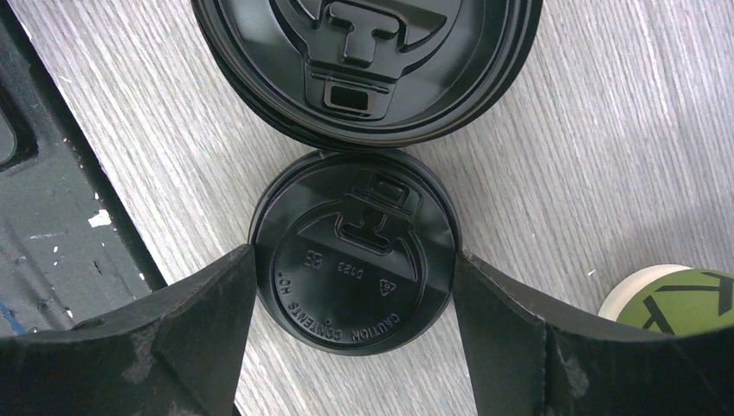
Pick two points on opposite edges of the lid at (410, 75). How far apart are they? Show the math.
True size ≈ 8.2 cm
Endpoints: (225, 75), (516, 75)
Size in pixels = 516 − 225 = 291 px
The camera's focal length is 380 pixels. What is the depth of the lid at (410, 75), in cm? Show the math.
Depth = focal length × true size / size in pixels = 380 × 8.2 / 291 = 10.7 cm
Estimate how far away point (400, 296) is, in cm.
14.6
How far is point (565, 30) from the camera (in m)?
0.148
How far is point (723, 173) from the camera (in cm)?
16.0
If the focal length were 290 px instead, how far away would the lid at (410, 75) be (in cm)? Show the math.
Depth = focal length × true size / size in pixels = 290 × 8.2 / 291 = 8.2 cm
